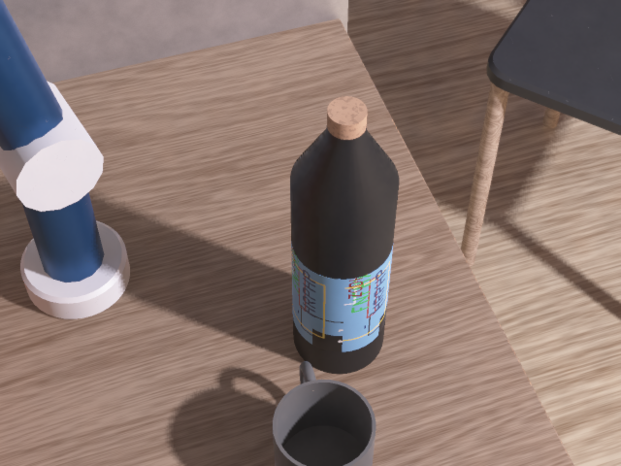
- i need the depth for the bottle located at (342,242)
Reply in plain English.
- Along the camera's viewing axis, the bottle located at (342,242) is 0.87 m out.
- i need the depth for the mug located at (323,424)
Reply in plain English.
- Along the camera's viewing axis, the mug located at (323,424) is 0.99 m out.
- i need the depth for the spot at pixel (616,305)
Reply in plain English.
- Along the camera's viewing axis, the spot at pixel (616,305) is 1.84 m out.
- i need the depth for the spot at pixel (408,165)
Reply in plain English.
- Along the camera's viewing axis, the spot at pixel (408,165) is 1.19 m out.
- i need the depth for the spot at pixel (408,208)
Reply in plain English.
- Along the camera's viewing axis, the spot at pixel (408,208) is 1.15 m out.
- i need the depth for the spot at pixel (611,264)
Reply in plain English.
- Along the camera's viewing axis, the spot at pixel (611,264) is 1.89 m out.
